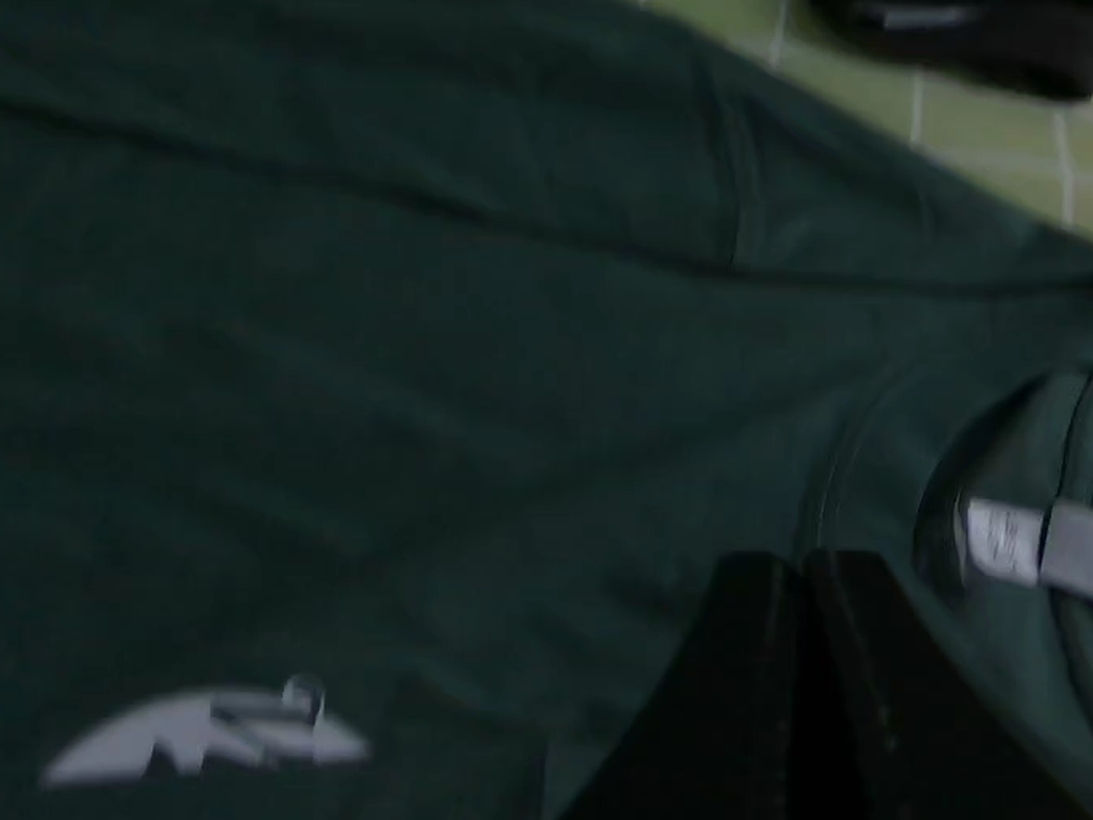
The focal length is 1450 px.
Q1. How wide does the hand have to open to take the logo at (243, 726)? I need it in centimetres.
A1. 1.7 centimetres

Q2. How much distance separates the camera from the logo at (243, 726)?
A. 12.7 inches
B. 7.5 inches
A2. A. 12.7 inches

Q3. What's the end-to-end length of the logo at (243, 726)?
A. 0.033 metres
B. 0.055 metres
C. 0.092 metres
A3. B. 0.055 metres

